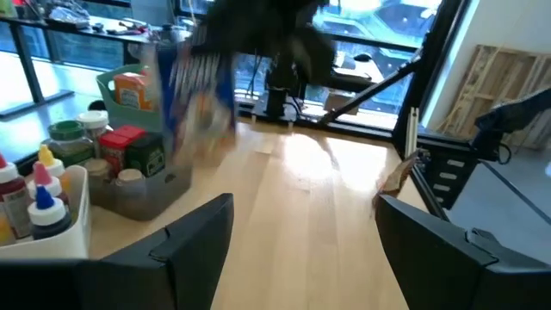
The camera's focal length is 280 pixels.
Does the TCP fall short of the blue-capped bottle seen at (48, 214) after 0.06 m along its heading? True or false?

true

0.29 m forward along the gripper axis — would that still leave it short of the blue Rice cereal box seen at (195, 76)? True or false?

false

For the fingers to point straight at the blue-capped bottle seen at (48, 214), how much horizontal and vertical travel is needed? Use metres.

0.241 m left; 0.093 m down

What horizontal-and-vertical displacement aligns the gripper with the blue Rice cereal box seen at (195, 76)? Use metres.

0.088 m left; 0.038 m up

